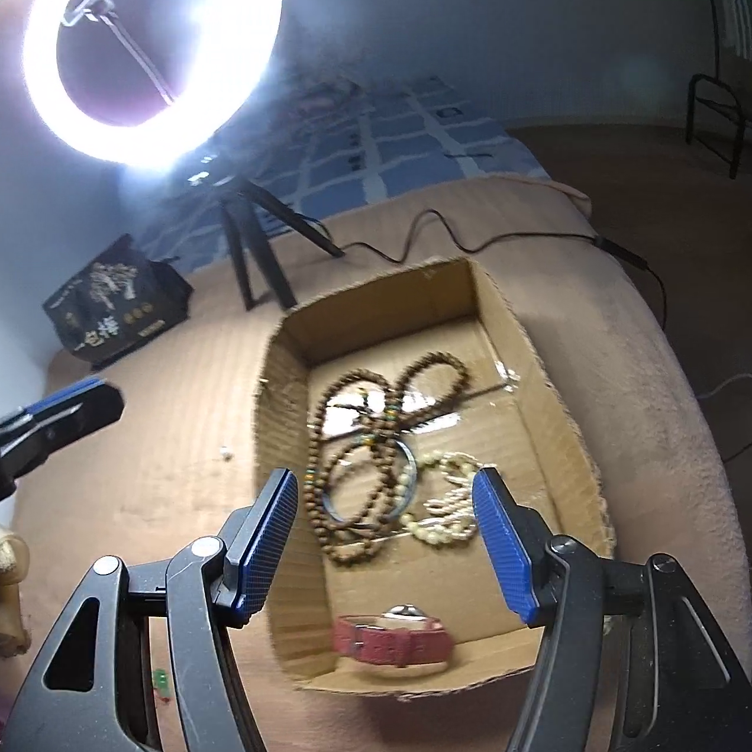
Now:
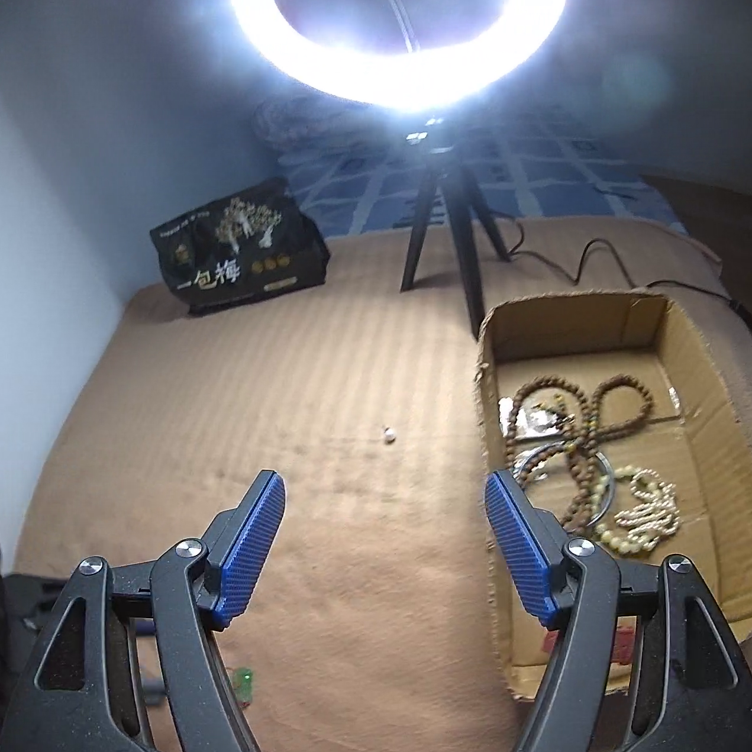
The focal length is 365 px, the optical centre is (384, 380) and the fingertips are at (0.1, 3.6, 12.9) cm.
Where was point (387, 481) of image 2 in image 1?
[227, 494]
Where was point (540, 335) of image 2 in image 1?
[342, 331]
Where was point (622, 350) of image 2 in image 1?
[440, 325]
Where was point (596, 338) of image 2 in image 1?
[407, 319]
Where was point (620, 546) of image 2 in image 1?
[427, 537]
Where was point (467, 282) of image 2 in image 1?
[277, 295]
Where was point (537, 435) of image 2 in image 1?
[344, 431]
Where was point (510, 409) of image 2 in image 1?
[315, 411]
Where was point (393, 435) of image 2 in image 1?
[229, 452]
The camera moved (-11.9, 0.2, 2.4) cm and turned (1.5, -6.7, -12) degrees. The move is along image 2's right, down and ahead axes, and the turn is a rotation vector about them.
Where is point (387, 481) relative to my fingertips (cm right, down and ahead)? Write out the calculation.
In image 1: (227, 494)
Lens distortion: too large to triangulate
Depth by eye ~ 26.7 cm
Right of the camera ~ 0.2 cm
Down from the camera ~ 7.6 cm
From the fingertips = (right, down, depth) - fingertips = (0.2, 7.6, 26.7) - (0.1, 3.6, 12.9) = (0.1, 4.0, 13.8) cm
Would closing now pinch that exact spot? no
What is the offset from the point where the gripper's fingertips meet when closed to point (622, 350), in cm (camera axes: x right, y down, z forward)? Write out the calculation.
In image 1: (440, 325)
Lens distortion: too large to triangulate
Depth by eye ~ 26.9 cm
Right of the camera ~ 20.8 cm
Down from the camera ~ -2.6 cm
From the fingertips = (right, down, depth) - fingertips = (20.8, -2.6, 26.9) - (0.1, 3.6, 12.9) = (20.7, -6.2, 14.0) cm
Would closing now pinch that exact spot? no
